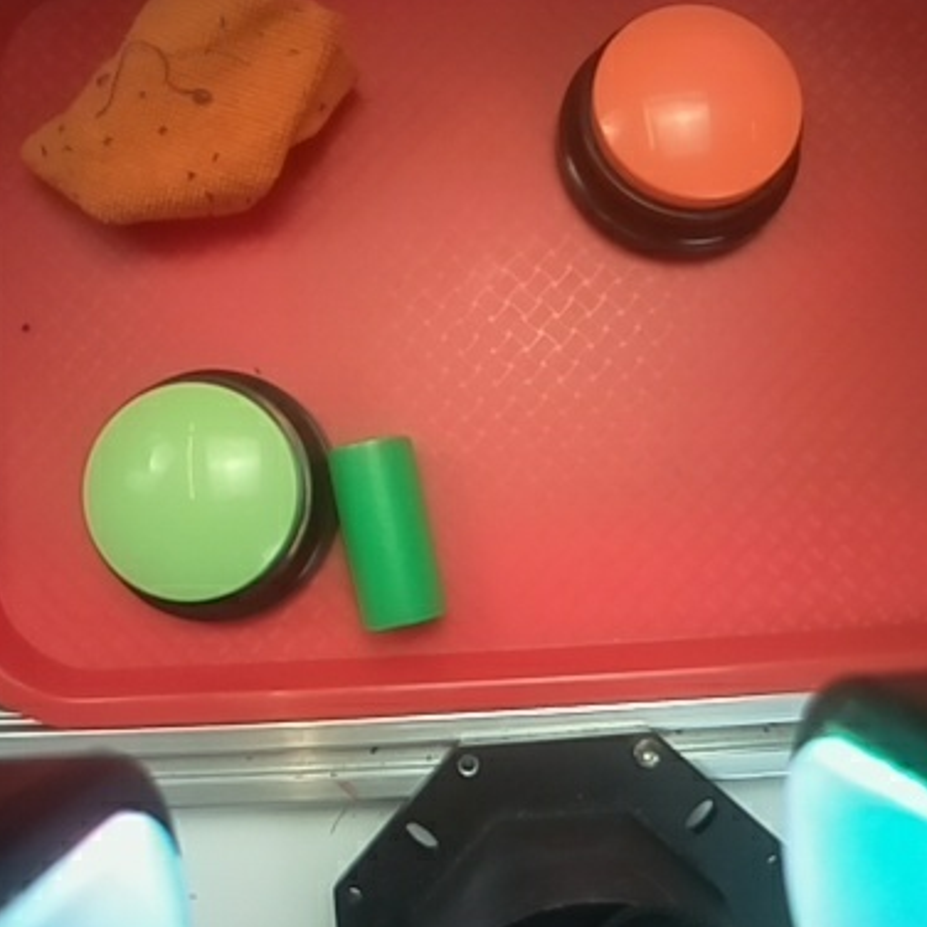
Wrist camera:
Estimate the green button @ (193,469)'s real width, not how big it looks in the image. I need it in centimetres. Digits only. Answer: 6.9
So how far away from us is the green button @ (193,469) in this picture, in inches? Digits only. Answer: 9.9
